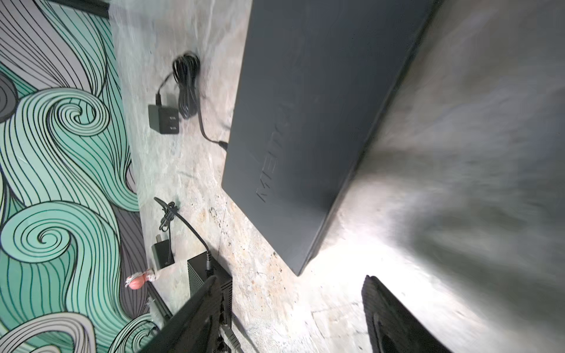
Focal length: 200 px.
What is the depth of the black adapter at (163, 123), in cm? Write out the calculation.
True span: about 3.6 cm
Edge pixels: (163, 106), (163, 133)
Span in the image = 133 - 106 = 27 px
Depth = focal length * true span / span in the image = 200 * 3.6 / 27 = 26.7 cm
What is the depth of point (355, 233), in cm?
12.5
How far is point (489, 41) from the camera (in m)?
0.076
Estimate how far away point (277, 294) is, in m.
0.188
